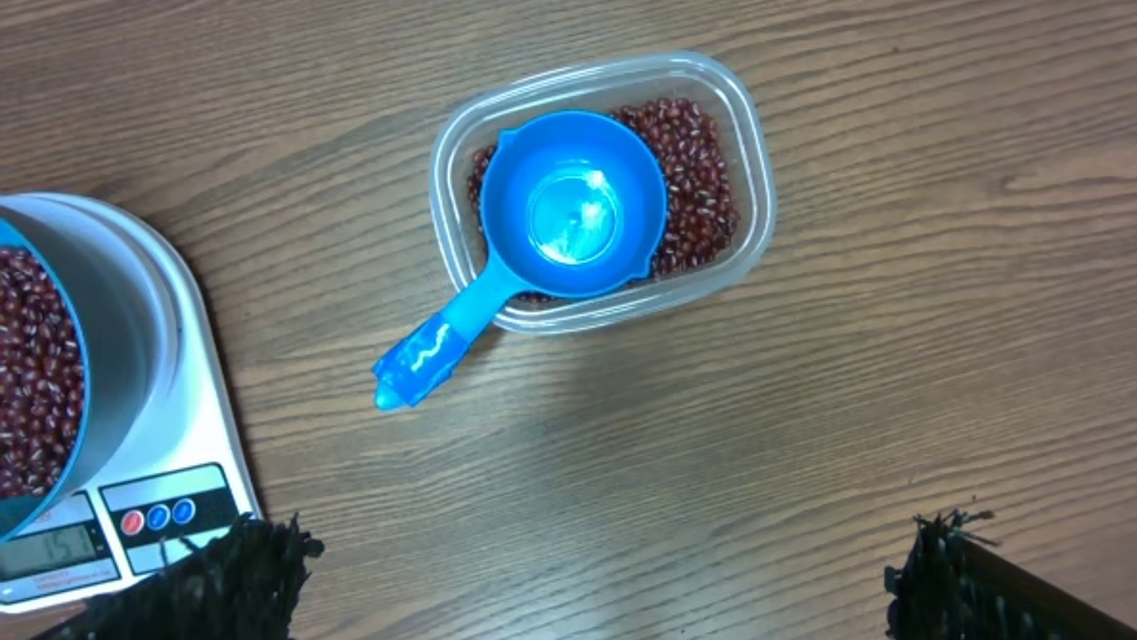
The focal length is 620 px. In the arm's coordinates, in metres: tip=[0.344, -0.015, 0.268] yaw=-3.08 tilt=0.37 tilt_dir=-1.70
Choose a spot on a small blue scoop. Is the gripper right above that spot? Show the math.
Small blue scoop: pixel (571, 194)
Where the gripper would land: (574, 361)
Error right in the picture ≈ -0.002 m
Error up in the picture ≈ 0.090 m
Picture right, in the arm's axes = (cos(yaw), sin(yaw)) = (cos(-3.08), sin(-3.08)) = (-0.998, -0.062)
Picture up, in the arm's axes = (-sin(yaw), cos(yaw)) = (0.062, -0.998)
Move = error right · picture right + error up · picture up = -0.002 · (-0.998, -0.062) + 0.090 · (0.062, -0.998) = (0.008, -0.090) m
New position = tip + move = (0.344, -0.015) + (0.008, -0.090) = (0.352, -0.105) m
Distance to move = √(0.008² + (-0.090)²) = 0.090 m
Lined up (within 0.02 m)? 0.090 ≥ 0.02, so no
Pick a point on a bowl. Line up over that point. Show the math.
Bowl: pixel (598, 87)
Where the gripper would land: (574, 361)
Error right in the picture ≈ 0.010 m
Error up in the picture ≈ 0.140 m
Picture right, in the arm's axes = (cos(yaw), sin(yaw)) = (cos(-3.08), sin(-3.08)) = (-0.998, -0.062)
Picture up, in the arm's axes = (-sin(yaw), cos(yaw)) = (0.062, -0.998)
Move = error right · picture right + error up · picture up = 0.010 · (-0.998, -0.062) + 0.140 · (0.062, -0.998) = (-0.001, -0.140) m
New position = tip + move = (0.344, -0.015) + (-0.001, -0.140) = (0.343, -0.155) m
Distance to move = √((-0.001)² + (-0.140)²) = 0.140 m
Lined up to begin with (within 0.02 m)? 0.140 ≥ 0.02, so no
